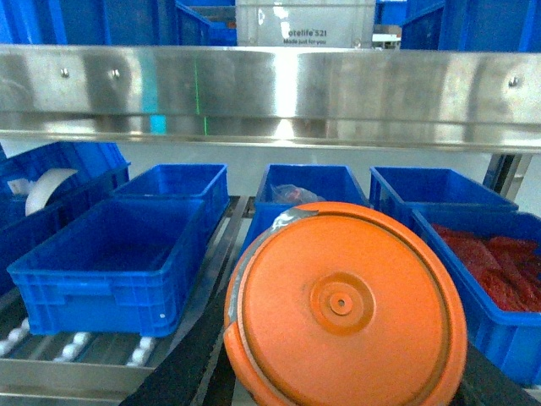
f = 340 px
### What's the range from the camera to the spot at pixel (68, 303)?
691 mm

### what depth is the round orange cap at (345, 309) at
66 mm

### Along the viewing direction, how far away is the spot at pixel (99, 172)?
1265 mm

### What's the z-distance of the spot at pixel (497, 315) from the camera?
566 mm

### Please report the distance between the lens and the spot at pixel (451, 375).
62 mm

### Depth estimate for the spot at pixel (504, 116), please.
347 mm

